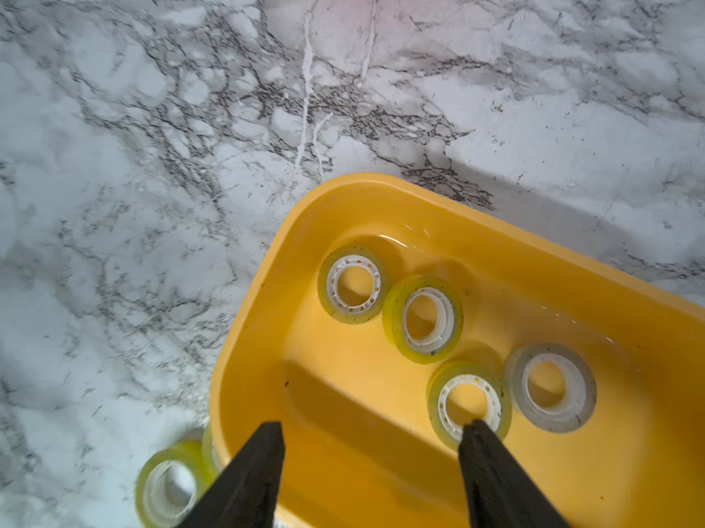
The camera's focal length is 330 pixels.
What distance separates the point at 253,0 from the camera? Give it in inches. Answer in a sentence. Looking through the camera, the point at 253,0 is about 11.5 in away.
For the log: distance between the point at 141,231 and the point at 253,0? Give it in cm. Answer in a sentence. The distance separating the point at 141,231 and the point at 253,0 is roughly 20.9 cm.
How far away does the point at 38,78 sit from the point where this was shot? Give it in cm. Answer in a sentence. From the lens, the point at 38,78 is about 31.4 cm away.
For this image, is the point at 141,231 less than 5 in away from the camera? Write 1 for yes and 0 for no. 0
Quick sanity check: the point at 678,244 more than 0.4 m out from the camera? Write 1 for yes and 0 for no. 0
